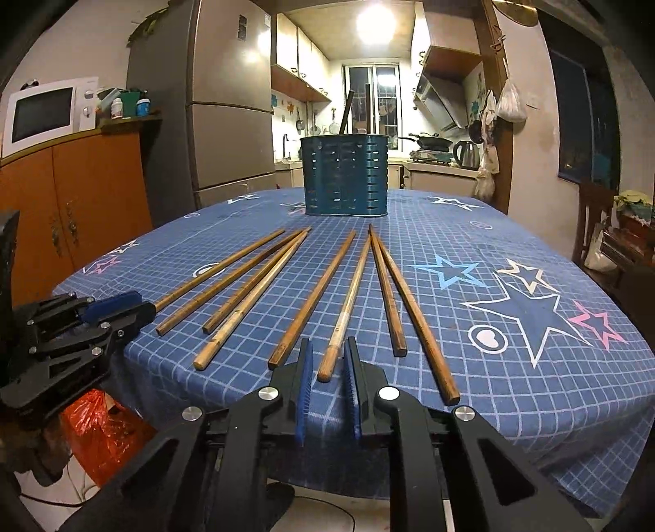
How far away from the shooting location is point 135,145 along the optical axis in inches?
26.74

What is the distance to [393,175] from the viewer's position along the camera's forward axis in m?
2.69

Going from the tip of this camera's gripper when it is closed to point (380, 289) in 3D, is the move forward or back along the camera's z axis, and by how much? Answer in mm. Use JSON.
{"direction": "forward", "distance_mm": 65}

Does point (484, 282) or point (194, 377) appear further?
point (484, 282)

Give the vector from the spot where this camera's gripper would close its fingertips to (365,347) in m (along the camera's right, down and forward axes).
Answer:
(0.021, 0.002, 0.008)

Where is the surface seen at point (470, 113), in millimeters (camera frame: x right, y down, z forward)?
(1181, -1362, 1485)

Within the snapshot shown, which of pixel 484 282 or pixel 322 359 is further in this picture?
pixel 484 282

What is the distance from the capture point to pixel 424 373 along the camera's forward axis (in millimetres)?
115

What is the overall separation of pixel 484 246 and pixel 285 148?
266.4 cm

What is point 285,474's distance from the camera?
0.11 meters

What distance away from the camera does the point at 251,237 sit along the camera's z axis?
0.34 meters

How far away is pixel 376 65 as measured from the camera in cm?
248.8

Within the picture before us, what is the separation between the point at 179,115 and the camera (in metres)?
0.69

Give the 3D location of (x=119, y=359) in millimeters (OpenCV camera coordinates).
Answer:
(-151, 58, 131)

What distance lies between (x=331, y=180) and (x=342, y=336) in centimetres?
32.2

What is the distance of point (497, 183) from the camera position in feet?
3.65

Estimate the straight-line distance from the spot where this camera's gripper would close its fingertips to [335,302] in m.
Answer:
0.06

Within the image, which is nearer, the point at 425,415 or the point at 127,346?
the point at 425,415

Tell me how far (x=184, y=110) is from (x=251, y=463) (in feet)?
3.47

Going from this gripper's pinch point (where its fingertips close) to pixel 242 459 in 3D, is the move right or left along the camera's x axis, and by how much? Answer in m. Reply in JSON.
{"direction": "left", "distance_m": 0.022}

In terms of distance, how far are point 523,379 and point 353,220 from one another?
13.02 inches

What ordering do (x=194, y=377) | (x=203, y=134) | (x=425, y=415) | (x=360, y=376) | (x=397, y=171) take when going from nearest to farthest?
(x=425, y=415)
(x=360, y=376)
(x=194, y=377)
(x=203, y=134)
(x=397, y=171)

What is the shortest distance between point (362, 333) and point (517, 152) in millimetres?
1460

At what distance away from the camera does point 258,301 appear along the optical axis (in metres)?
0.18

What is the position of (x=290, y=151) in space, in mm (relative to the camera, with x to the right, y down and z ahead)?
(-417, -1480, 2641)

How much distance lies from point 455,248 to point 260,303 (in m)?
0.22

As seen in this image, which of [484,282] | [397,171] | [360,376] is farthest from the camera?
[397,171]
